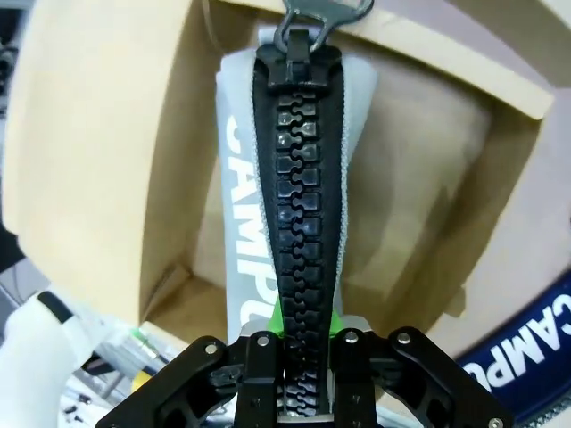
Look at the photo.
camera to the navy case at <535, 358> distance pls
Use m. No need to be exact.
0.20 m
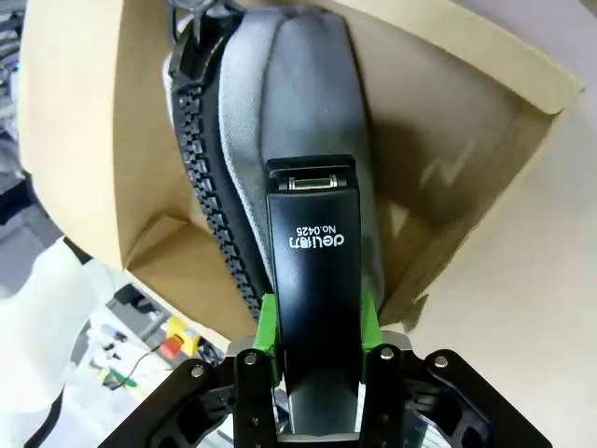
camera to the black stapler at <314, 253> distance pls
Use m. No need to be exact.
0.10 m
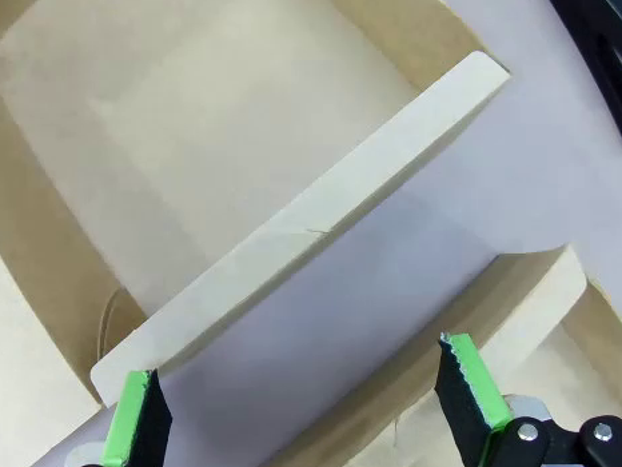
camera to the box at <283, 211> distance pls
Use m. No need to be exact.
0.14 m
